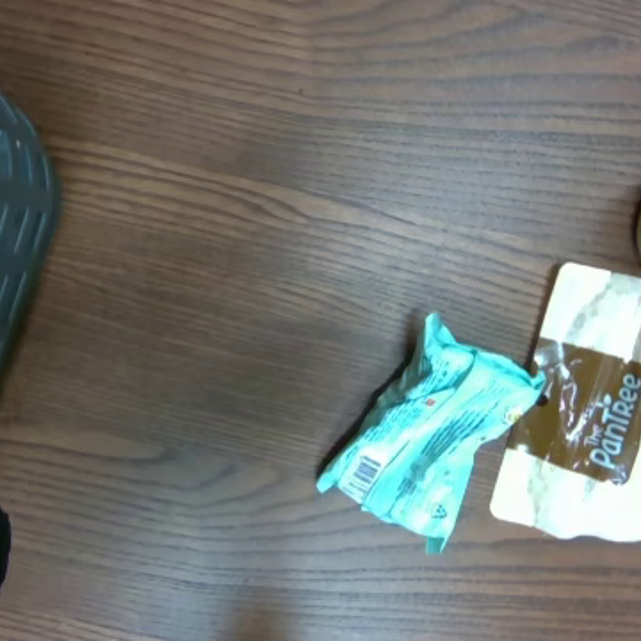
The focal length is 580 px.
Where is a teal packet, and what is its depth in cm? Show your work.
Position in the image: (462, 394)
Endpoints: (378, 517), (482, 352)
Span in the image = √((482 − 378)² + (517 − 352)²) = 195 px
True span ≈ 11.2 cm
Distance = focal length × true span / span in the image = 580 × 11.2 / 195 = 33.3 cm
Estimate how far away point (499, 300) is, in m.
0.333
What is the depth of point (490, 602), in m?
0.357
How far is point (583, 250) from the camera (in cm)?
33.0
